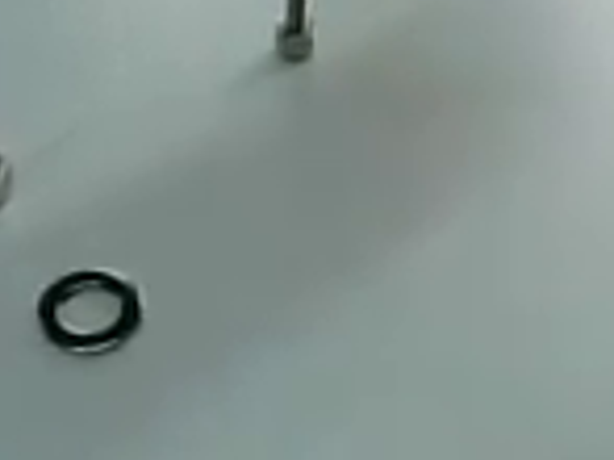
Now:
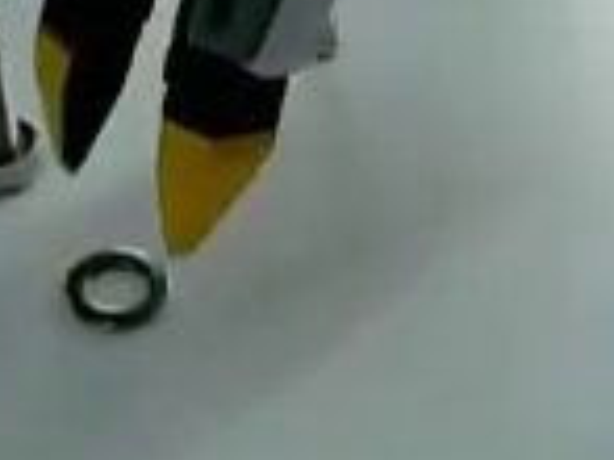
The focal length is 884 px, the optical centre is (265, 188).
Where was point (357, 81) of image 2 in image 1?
[340, 71]
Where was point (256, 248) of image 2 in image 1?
[238, 249]
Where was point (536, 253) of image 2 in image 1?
[524, 243]
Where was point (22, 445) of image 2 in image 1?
[5, 459]
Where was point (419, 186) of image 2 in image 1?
[404, 178]
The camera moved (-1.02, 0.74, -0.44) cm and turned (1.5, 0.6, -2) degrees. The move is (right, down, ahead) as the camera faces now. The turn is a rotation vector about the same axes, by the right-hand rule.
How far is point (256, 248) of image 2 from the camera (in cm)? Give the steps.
Match in image 1: (238, 249)
Lens distortion: small
With the camera's turn undone = (238, 249) rotated by (-1.5, -0.6, 2) degrees = (226, 271)
Parallax in x = 226 - 256 = -30 px
Pixels from centre = 226 - 265 = -39 px
Depth = (focal length * move right - pixels from centre * move ahead) / parallax = (884 * (-1.02) - (-39) * (-0.44)) / (-30) = (-901.68 - 17.16) / (-30) = -918.84 / (-30) = 30.6 cm
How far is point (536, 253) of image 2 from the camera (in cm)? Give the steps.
Match in image 1: (524, 243)
Lens distortion: too large to triangulate
Estimated depth: about 31.7 cm
